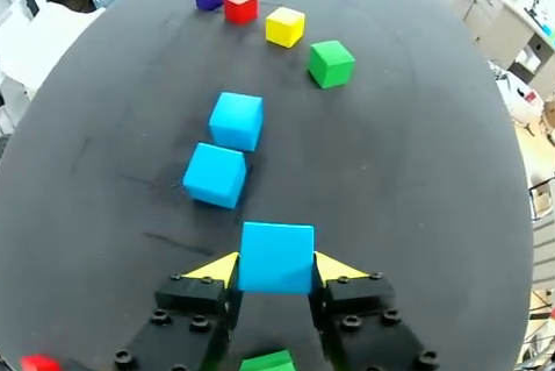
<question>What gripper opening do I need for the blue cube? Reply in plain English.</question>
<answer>It measures about 1.2 inches.</answer>
